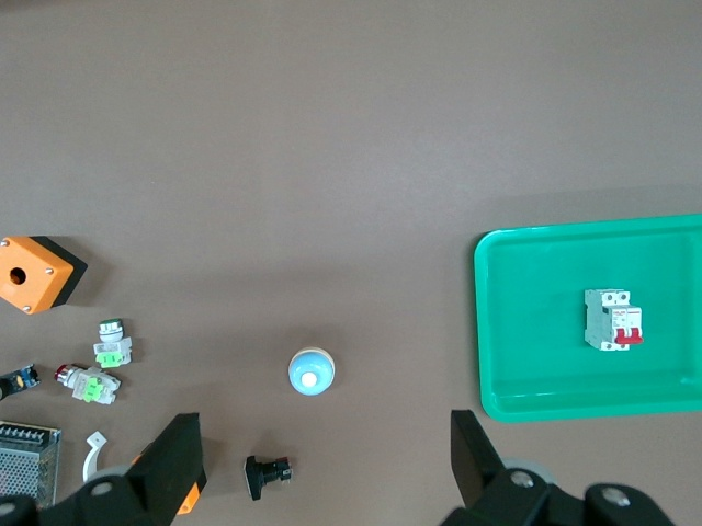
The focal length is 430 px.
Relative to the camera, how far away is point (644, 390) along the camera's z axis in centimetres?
59.0

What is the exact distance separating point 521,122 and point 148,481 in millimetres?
583

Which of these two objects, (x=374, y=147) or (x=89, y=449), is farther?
(x=89, y=449)

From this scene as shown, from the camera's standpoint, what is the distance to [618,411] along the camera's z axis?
576 mm

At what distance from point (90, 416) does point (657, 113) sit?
898 mm

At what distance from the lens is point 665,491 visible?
610 mm

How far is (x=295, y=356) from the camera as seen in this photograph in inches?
23.19

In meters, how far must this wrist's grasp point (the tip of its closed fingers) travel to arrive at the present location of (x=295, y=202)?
0.445

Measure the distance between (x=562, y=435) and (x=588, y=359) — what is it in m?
0.116

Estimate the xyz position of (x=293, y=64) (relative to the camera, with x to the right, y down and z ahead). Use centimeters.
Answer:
(-8.0, -26.6, 56.0)

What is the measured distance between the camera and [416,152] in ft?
1.866

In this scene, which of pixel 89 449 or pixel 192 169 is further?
pixel 89 449

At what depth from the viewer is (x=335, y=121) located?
1.859ft

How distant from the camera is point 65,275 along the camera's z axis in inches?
21.88

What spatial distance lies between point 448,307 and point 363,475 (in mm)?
277

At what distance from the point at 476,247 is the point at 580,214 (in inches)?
6.05

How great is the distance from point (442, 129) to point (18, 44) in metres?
0.579

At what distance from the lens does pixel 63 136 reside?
1.892 feet

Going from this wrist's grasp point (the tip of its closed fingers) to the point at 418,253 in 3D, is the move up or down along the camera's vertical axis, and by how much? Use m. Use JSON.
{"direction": "up", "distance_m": 0.075}

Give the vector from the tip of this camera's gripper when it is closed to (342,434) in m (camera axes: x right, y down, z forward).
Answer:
(-0.005, 0.186, 0.449)

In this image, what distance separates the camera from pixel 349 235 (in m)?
0.582

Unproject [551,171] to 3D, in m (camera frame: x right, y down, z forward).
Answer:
(0.266, -0.126, 0.567)

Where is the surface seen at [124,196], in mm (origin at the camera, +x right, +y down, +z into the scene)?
(-317, -94, 583)

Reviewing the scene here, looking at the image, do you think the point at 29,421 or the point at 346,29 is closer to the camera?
the point at 346,29

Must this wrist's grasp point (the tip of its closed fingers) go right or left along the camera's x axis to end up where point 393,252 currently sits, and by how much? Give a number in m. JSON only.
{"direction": "right", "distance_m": 0.065}
